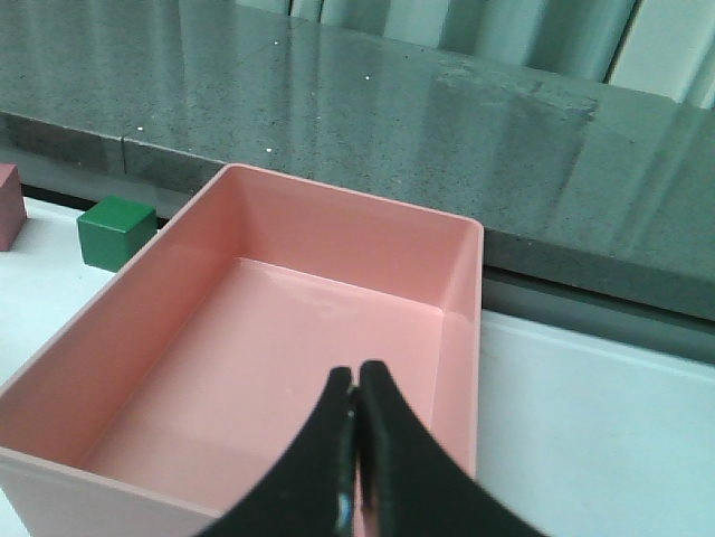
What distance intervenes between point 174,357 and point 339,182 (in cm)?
21.9

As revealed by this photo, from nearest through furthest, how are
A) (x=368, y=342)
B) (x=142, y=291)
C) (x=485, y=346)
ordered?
(x=142, y=291) → (x=368, y=342) → (x=485, y=346)

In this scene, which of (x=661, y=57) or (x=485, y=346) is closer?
(x=485, y=346)

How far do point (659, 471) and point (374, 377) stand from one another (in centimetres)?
42.5

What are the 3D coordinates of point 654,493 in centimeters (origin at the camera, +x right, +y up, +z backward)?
(22.3, -17.7, -41.3)

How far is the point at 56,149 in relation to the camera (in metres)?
0.546

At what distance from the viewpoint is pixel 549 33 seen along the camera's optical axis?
40.49 inches

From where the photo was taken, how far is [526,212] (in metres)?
0.544

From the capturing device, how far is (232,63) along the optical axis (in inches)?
30.22

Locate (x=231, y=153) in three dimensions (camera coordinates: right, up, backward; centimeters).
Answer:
(-12.0, 10.0, -54.2)

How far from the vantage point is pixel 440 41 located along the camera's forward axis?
105.1cm

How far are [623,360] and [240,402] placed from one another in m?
0.365

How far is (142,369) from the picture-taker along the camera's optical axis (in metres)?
0.409

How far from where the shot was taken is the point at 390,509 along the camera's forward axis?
2.60 inches

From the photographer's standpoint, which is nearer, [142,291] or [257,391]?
[142,291]

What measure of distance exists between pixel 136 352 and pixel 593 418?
0.368 m

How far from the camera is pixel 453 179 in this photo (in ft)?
1.907

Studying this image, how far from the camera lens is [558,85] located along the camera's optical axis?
3.199 ft

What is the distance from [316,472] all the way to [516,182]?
22.30 inches

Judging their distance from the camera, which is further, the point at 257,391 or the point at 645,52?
the point at 645,52

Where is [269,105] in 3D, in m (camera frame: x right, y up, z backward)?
(-0.101, 0.180, -0.663)

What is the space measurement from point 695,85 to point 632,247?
25.91 inches

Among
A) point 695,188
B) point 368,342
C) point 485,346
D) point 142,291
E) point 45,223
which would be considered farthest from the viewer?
point 695,188
